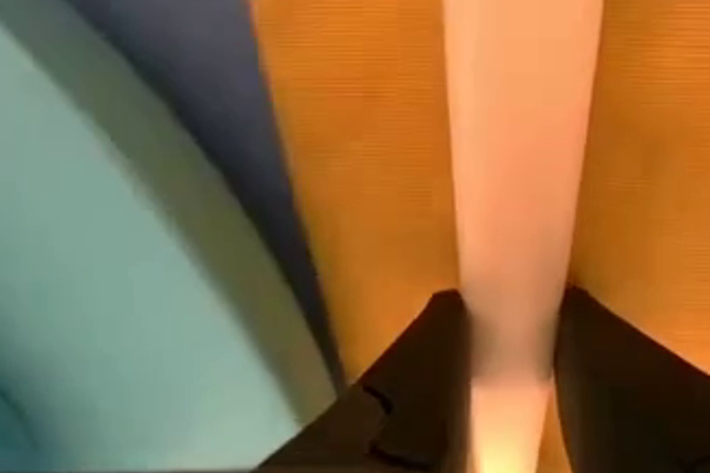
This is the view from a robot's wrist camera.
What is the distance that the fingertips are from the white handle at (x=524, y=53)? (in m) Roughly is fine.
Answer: The fingertips are 0.04m from the white handle at (x=524, y=53).
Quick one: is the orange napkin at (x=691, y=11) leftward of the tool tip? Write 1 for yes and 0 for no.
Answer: 0
